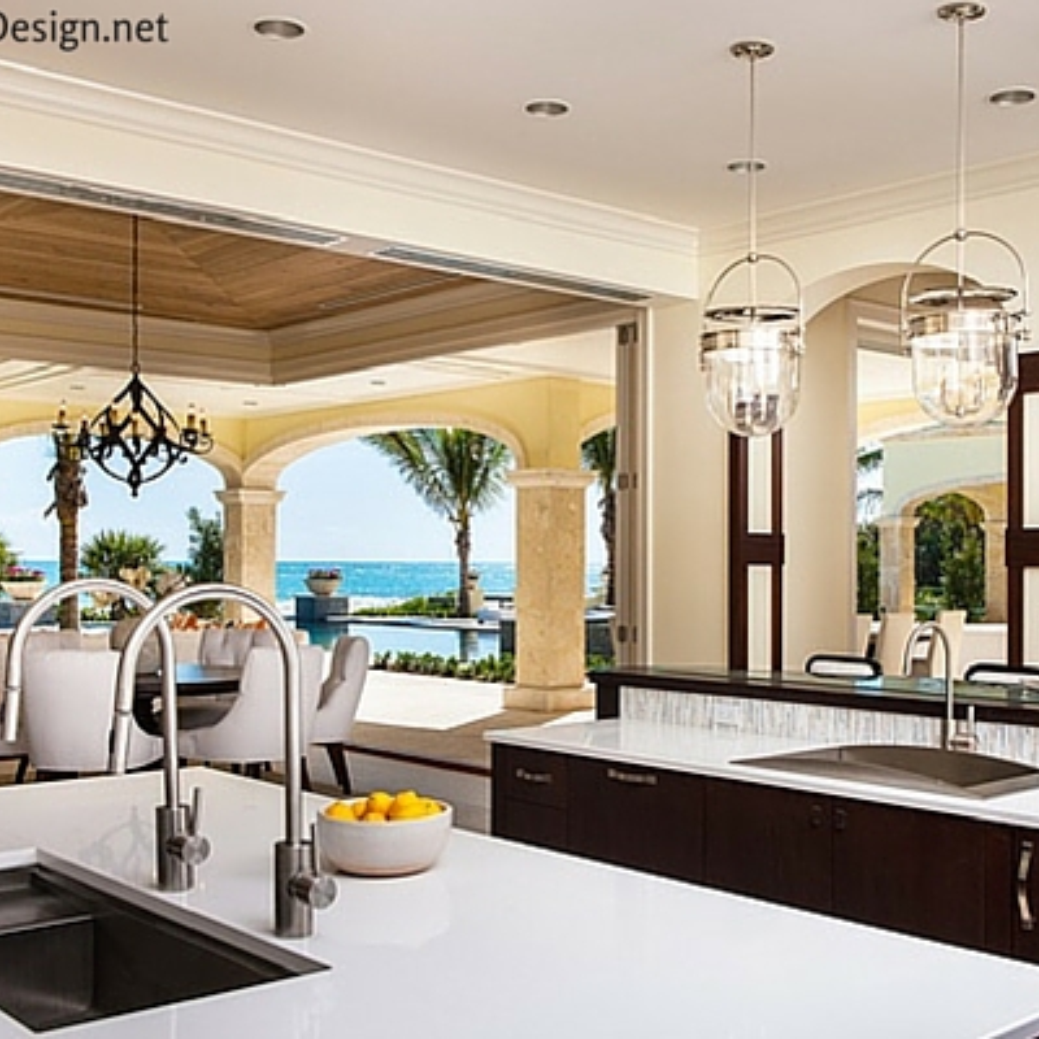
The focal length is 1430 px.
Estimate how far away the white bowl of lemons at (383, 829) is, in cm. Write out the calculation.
Endpoints: (315, 834), (450, 834)
Physical span ~ 21.0 cm
Span in pixels = 450 - 315 = 135 px
Depth = focal length * physical span / span in pixels = 1430 * 21.0 / 135 = 222.4 cm
